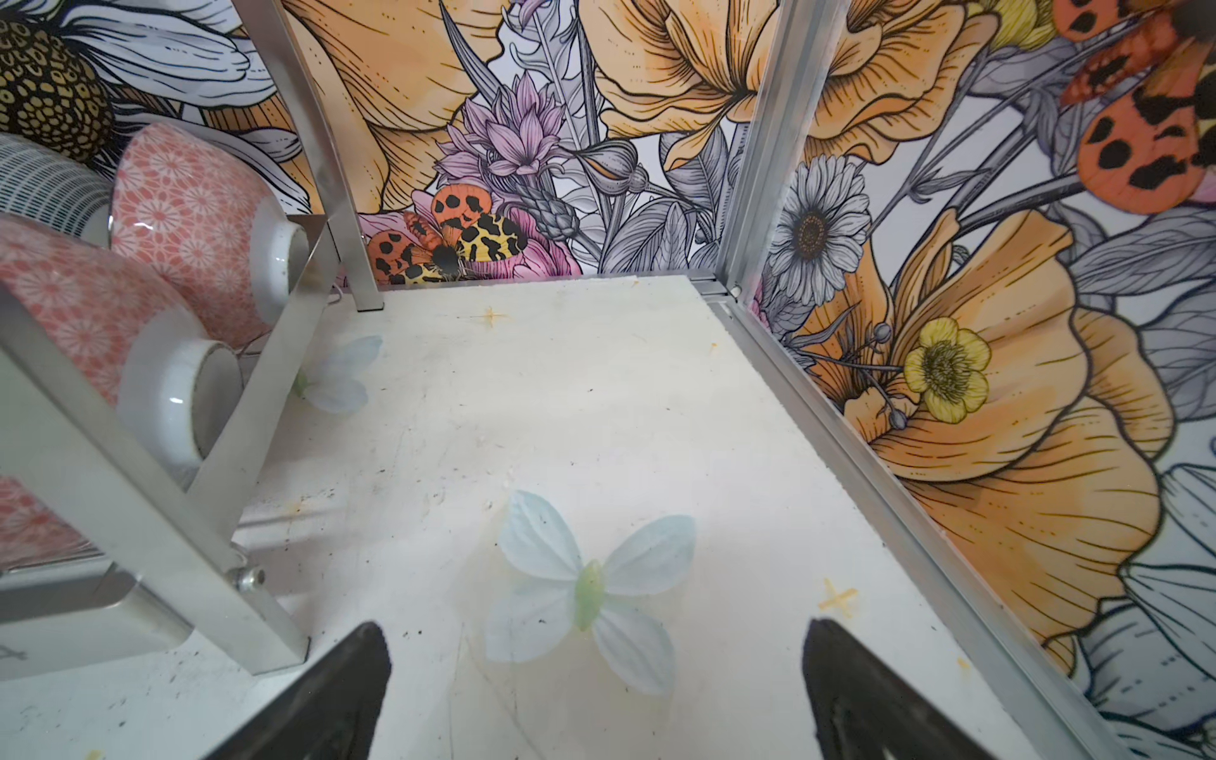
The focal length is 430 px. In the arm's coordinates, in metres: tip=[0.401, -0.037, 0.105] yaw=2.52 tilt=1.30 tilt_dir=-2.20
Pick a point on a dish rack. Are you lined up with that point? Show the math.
Dish rack: pixel (166, 579)
Going straight down, the gripper lands at: (578, 753)
Offset right in the image: about -0.125 m
Offset up in the image: about 0.025 m
Image right, in the arm's axes = (cos(yaw), sin(yaw)) = (cos(2.52), sin(2.52)) = (-0.813, 0.582)
Image up, in the arm's axes = (-sin(yaw), cos(yaw)) = (-0.582, -0.813)
Move = offset right * image right + offset up * image up = -0.125 * (-0.813, 0.582) + 0.025 * (-0.582, -0.813) = (0.087, -0.093) m
Goal = tip + move = (0.401, -0.037) + (0.087, -0.093) = (0.488, -0.130) m
Distance to move = sqrt(0.087^2 + (-0.093)^2) = 0.127 m
Lined up (within 0.02 m)? 0.127 >= 0.02, so no
